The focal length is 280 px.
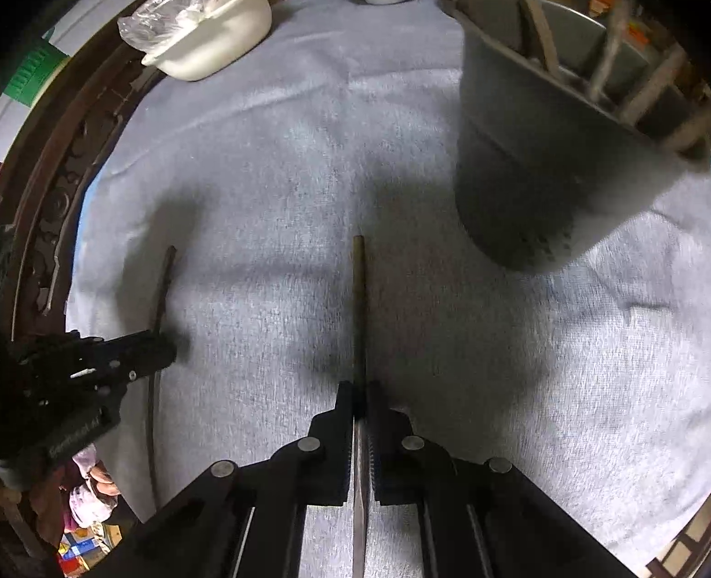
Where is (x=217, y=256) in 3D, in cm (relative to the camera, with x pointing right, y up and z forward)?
(-8.5, 2.2, 15.9)

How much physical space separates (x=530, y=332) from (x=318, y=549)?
0.549ft

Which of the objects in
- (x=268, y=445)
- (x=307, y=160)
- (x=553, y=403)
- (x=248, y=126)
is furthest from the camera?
(x=248, y=126)

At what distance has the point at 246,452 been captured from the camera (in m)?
0.132

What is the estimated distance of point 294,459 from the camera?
67mm

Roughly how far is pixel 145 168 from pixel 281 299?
247mm

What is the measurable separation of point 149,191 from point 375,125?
21.5 cm

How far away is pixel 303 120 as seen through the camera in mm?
166

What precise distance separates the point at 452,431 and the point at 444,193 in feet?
0.374

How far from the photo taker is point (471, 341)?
0.114 m

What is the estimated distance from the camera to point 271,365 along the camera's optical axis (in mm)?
136

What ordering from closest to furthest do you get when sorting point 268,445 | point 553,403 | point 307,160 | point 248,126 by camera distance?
point 553,403, point 268,445, point 307,160, point 248,126

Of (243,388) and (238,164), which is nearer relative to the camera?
(243,388)

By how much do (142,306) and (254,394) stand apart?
128 millimetres

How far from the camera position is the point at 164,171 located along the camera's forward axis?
20.4 cm

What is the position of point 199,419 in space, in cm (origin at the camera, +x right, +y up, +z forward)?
(-10.0, -8.0, 14.3)

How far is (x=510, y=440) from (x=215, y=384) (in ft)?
0.527

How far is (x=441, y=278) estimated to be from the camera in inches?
4.86

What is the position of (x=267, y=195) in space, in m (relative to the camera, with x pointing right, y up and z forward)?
(-0.053, 0.058, 0.159)

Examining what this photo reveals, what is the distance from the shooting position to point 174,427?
148mm

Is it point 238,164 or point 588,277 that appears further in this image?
point 238,164

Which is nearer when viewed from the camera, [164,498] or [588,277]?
[588,277]

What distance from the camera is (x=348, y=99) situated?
6.34 inches
